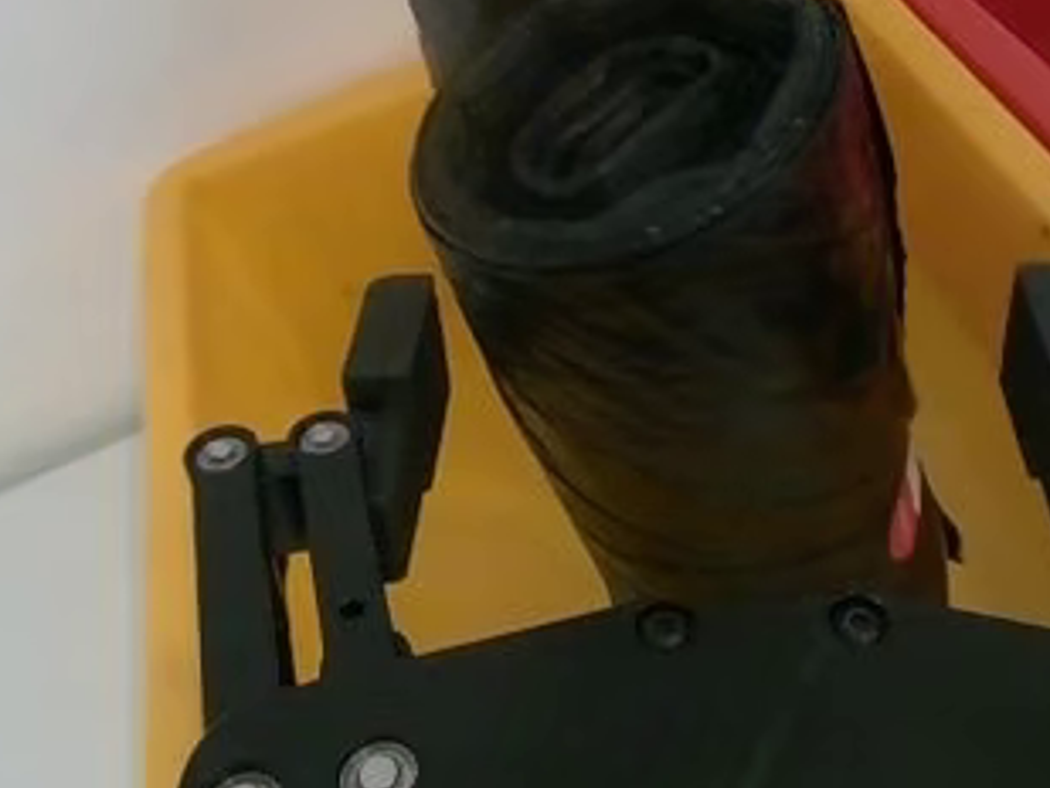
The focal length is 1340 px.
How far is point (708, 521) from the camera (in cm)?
14.8
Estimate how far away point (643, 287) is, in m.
0.122
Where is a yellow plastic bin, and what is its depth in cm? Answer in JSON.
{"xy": [276, 222], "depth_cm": 31.9}
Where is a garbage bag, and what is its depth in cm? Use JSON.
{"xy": [657, 178], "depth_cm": 12.6}
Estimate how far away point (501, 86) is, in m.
0.139
